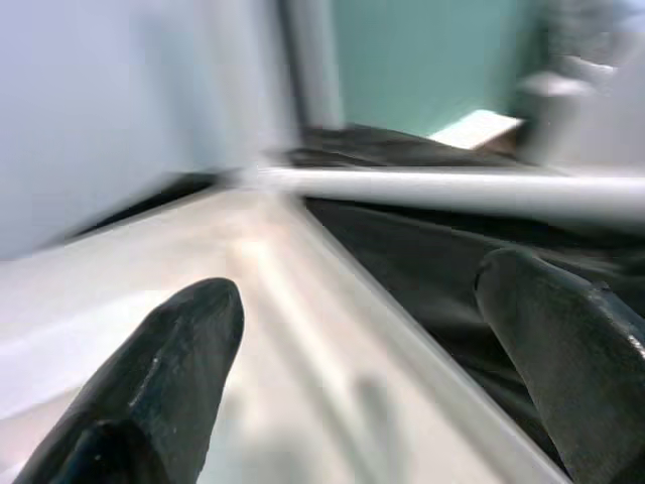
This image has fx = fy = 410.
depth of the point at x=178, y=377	2.6 inches.
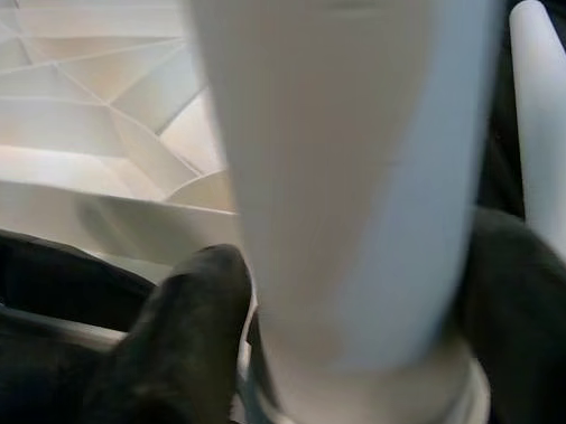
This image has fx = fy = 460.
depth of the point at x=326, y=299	2.7 inches.
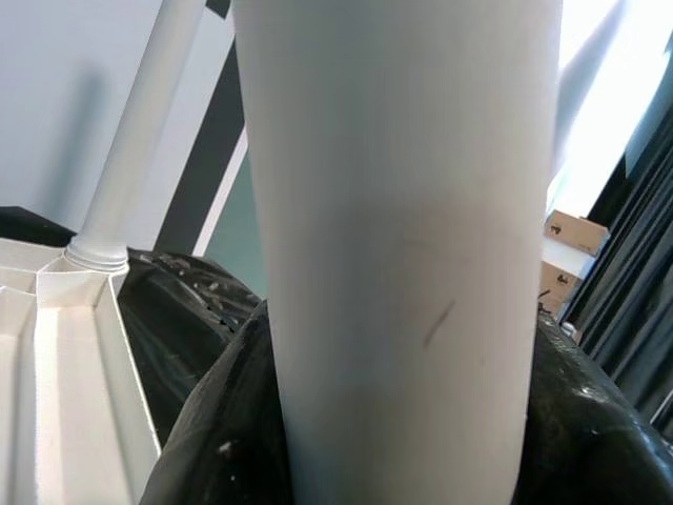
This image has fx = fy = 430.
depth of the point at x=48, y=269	14.3 inches.
